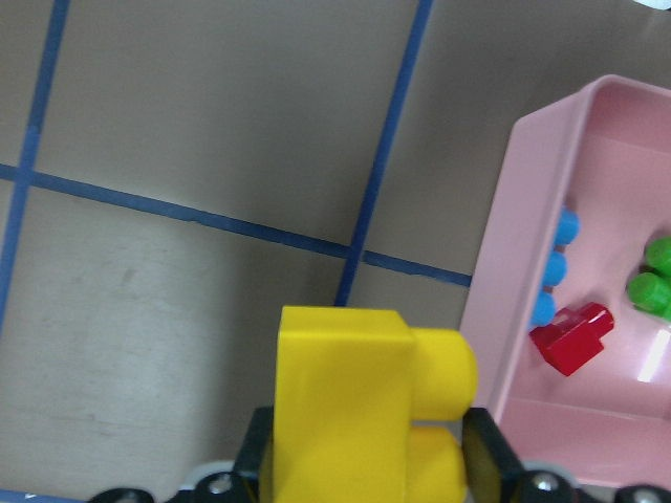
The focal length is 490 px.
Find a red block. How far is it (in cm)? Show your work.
Position in the image: (567, 343)
Edge pixels: (544, 357), (608, 311)
Size in the image = √((608 - 544)² + (357 - 311)²) = 79 px
Real size ≈ 6.1 cm
Depth = focal length · real size / size in the image = 490 · 6.1 / 79 = 37.8 cm
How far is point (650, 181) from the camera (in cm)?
39.1
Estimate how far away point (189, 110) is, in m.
0.343
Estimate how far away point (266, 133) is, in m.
0.352
